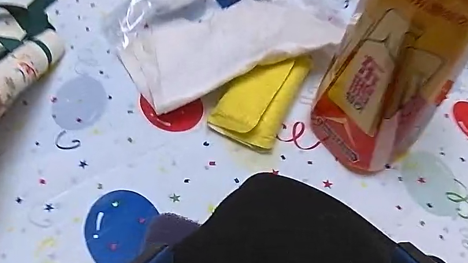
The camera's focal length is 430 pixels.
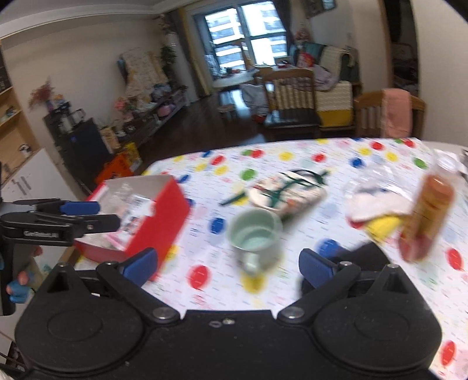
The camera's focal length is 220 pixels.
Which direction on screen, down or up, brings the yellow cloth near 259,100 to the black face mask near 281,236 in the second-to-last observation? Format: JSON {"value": "down"}
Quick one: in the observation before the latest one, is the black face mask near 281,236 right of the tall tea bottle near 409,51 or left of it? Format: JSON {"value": "left"}
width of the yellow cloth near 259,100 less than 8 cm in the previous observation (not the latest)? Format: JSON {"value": true}
